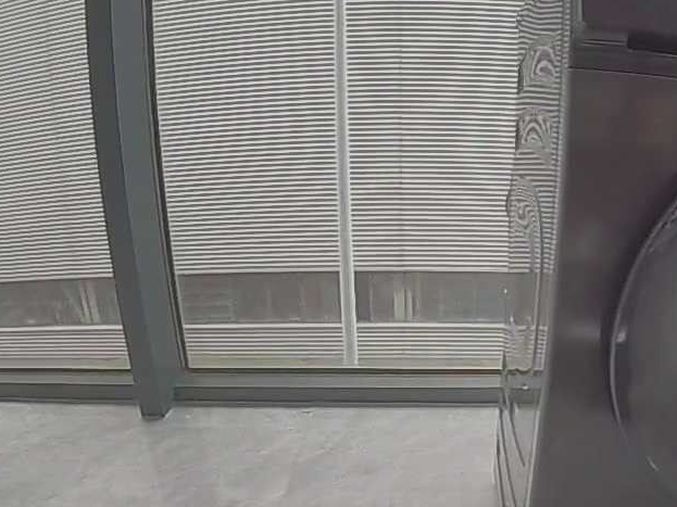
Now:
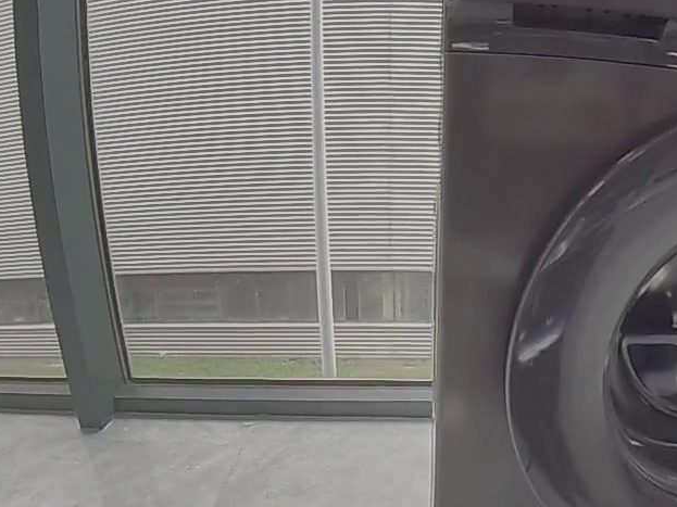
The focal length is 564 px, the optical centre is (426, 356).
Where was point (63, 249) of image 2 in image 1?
[132, 242]
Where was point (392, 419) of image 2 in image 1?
[447, 404]
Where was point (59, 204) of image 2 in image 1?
[128, 198]
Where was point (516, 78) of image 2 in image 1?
[627, 94]
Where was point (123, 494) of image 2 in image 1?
[195, 476]
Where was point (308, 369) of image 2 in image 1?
[363, 357]
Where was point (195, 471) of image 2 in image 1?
[263, 454]
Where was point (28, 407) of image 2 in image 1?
[87, 397]
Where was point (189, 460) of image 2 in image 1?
[256, 444]
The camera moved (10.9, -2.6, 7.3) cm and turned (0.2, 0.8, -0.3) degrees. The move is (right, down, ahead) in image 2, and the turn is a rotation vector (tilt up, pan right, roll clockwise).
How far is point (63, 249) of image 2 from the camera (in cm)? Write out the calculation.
In image 1: (132, 242)
Lens distortion: too large to triangulate
Estimated depth ≈ 106.1 cm
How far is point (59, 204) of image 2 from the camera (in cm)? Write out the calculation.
In image 1: (128, 198)
Lens distortion: too large to triangulate
Estimated depth ≈ 103.3 cm
